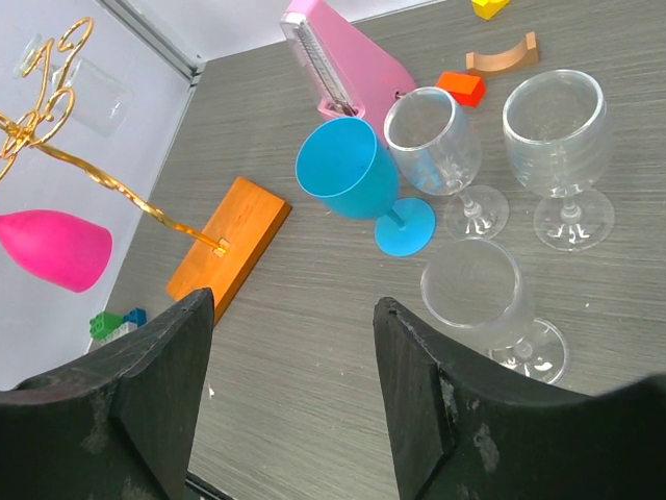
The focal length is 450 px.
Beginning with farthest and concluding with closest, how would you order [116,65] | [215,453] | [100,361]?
[116,65]
[215,453]
[100,361]

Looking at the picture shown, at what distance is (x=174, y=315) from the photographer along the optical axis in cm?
11.7

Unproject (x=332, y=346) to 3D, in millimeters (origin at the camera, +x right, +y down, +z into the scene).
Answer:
(-2, 112, 524)

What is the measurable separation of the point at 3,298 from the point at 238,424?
0.486 m

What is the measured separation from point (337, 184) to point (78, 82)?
315 mm

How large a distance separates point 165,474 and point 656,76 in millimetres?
550

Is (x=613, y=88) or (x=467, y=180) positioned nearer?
(x=467, y=180)

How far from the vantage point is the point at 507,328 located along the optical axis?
0.260 m

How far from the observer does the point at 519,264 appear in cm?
45.6

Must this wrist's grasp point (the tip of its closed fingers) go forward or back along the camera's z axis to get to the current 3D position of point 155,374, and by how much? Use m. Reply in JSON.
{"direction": "back", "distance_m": 0.060}

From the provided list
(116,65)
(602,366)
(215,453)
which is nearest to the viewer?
(602,366)

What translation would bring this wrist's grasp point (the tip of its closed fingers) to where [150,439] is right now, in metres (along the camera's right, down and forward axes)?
(-0.022, 0.020, -0.064)

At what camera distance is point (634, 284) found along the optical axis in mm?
402

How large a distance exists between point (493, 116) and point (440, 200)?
11.7 cm

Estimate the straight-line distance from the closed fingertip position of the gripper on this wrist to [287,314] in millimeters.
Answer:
431

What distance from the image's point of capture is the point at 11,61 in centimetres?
69.6

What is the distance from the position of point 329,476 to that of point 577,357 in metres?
0.266

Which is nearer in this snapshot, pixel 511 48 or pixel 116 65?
pixel 511 48

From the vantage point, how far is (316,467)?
1.568 ft

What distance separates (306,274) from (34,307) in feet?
1.729

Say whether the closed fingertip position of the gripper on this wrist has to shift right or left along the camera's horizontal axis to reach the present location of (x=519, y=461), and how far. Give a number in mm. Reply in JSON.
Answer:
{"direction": "right", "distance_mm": 37}

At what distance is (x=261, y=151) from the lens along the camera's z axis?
2.371 ft

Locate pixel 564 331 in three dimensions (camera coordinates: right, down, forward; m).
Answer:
(0.205, 0.073, 0.414)

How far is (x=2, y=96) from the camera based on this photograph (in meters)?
0.688

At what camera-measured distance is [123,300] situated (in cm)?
76.4

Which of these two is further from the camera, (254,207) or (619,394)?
(254,207)

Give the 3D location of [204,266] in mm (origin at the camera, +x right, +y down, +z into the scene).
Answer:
(-192, 24, 656)
